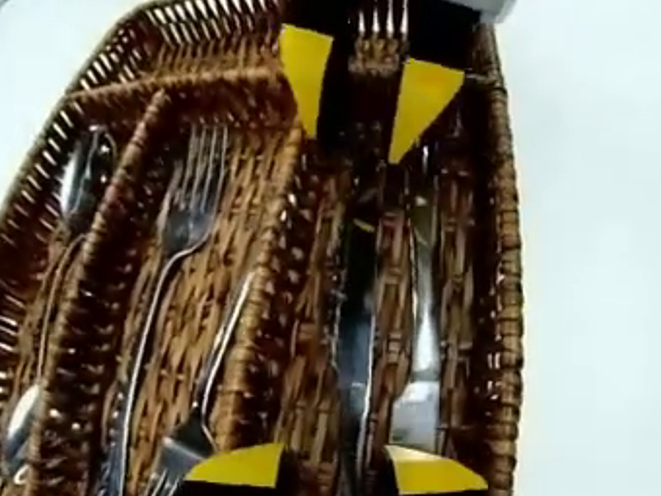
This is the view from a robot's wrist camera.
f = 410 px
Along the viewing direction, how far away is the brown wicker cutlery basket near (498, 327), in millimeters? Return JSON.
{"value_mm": 117}
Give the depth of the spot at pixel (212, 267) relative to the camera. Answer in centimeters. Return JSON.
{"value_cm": 18.5}
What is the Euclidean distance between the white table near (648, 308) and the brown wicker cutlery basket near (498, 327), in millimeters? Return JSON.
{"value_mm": 101}
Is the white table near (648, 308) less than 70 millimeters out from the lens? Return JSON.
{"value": false}
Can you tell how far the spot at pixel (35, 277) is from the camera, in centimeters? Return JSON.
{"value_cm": 19.5}
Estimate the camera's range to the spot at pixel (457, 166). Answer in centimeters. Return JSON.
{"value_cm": 18.6}
